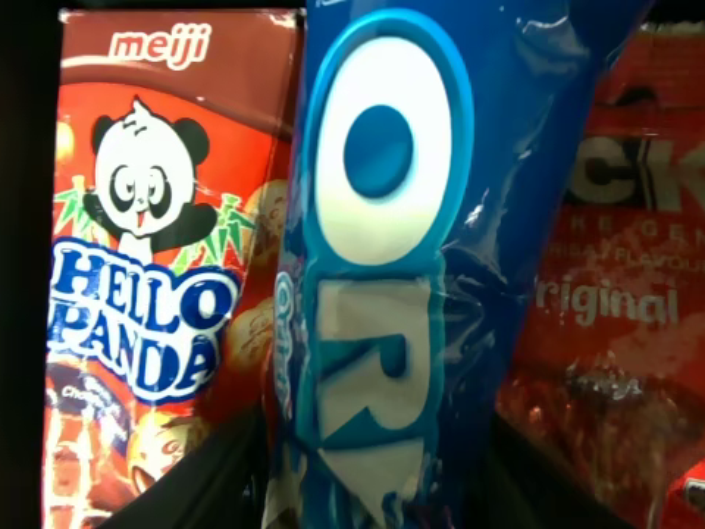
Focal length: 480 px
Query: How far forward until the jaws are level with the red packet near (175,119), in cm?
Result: 2.3
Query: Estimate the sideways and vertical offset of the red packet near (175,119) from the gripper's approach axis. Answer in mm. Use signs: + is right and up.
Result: (-35, 58)
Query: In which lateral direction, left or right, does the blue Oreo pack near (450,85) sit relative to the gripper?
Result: right
